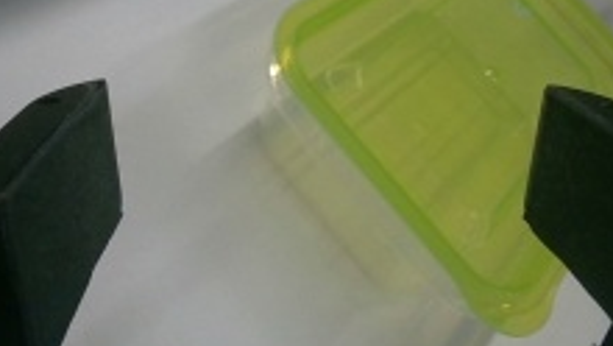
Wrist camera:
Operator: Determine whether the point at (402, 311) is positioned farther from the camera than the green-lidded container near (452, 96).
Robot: no
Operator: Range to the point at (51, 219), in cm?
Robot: 8.0 cm
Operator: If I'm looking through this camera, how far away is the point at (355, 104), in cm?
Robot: 23.8 cm
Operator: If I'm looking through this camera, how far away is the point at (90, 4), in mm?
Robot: 203 mm
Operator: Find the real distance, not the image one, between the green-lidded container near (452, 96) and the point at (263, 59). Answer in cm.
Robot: 8.9 cm
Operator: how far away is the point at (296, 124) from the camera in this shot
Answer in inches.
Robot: 8.8 in
